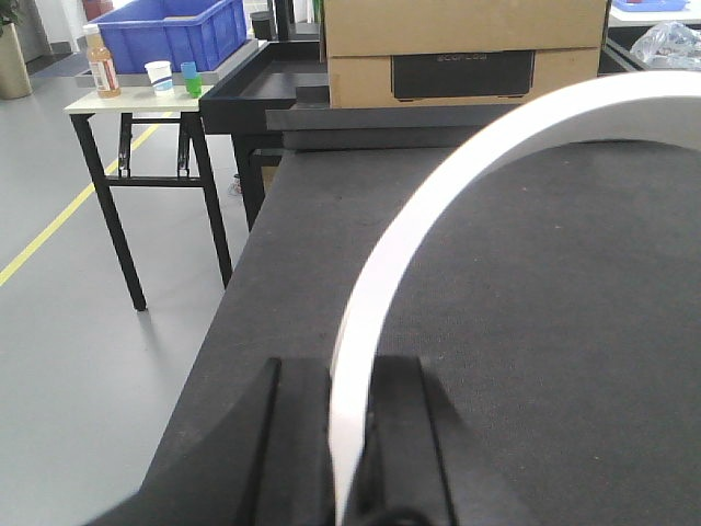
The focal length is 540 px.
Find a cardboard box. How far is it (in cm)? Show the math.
Position in the image: (459, 33)
Edge pixels: (328, 53), (599, 53)
Span in pixels = 599 - 328 = 271 px
Actual span ≈ 45.7 cm
Distance = focal length · actual span / span in pixels = 540 · 45.7 / 271 = 91.1 cm
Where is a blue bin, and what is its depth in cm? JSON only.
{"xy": [197, 39], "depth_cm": 151.3}
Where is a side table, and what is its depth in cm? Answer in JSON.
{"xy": [108, 103], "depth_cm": 148.2}
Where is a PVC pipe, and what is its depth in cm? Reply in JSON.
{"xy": [367, 306], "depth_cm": 10.4}
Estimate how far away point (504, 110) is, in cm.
92.7
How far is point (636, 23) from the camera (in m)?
1.932
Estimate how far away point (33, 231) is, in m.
2.407
